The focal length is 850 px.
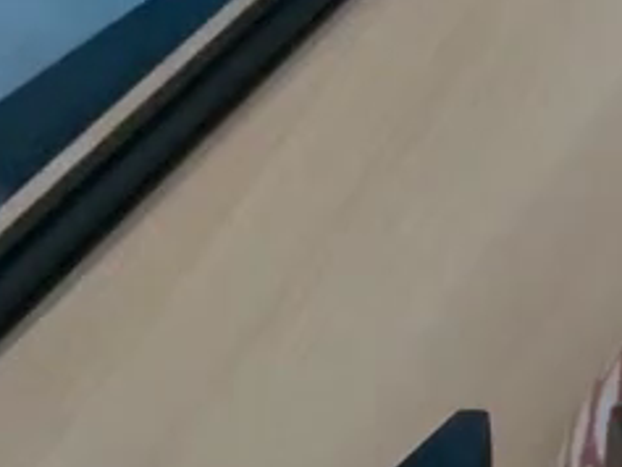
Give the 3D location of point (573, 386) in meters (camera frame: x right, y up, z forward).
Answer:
(0.057, -0.033, 0.176)

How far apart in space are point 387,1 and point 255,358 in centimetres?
9.6

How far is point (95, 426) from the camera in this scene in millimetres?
169

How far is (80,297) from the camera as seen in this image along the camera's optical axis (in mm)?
179

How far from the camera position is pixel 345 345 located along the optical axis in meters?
0.18

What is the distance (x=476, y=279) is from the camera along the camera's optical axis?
18.5 centimetres

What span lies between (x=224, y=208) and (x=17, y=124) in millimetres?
643

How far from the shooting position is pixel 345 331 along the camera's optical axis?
17.9 cm

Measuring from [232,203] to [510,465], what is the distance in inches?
3.20

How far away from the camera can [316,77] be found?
204mm

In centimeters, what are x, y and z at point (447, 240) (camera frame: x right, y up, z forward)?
(3.1, -0.2, 18.9)

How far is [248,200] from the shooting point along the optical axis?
19.0cm

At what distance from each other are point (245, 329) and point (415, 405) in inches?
1.51

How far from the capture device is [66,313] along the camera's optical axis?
0.18m

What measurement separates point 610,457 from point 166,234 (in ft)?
0.38

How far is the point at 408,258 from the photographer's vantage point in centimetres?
18.7

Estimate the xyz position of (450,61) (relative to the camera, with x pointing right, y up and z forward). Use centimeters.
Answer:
(3.5, 4.2, 20.9)
